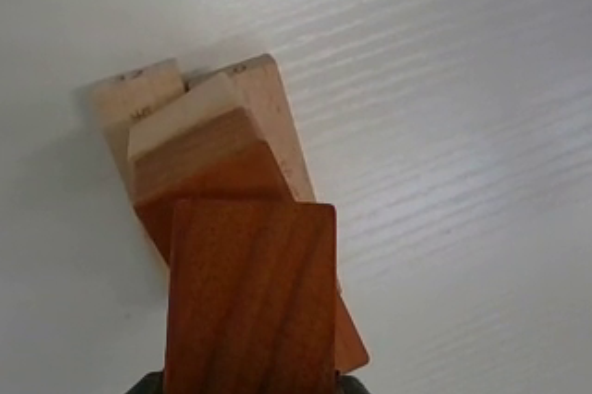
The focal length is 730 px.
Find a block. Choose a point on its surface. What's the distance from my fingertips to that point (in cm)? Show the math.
Where the fingertips would meet: at (251, 385), depth ≈ 14.9 cm
Block: at (250, 311), depth ≈ 12.6 cm
Ahead = object depth − fingertip depth = 12.6 − 14.9 = -2.3 cm
Right of the fingertips ≈ 0.1 cm
Down from the fingertips ≈ -1.6 cm
Distance = √(ahead² + right² + down²) = √((-2.3)² + 0.1² + (-1.6)²) = 2.8 cm
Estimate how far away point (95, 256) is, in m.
0.223
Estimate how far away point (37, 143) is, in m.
0.205
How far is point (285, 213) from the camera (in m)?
0.130
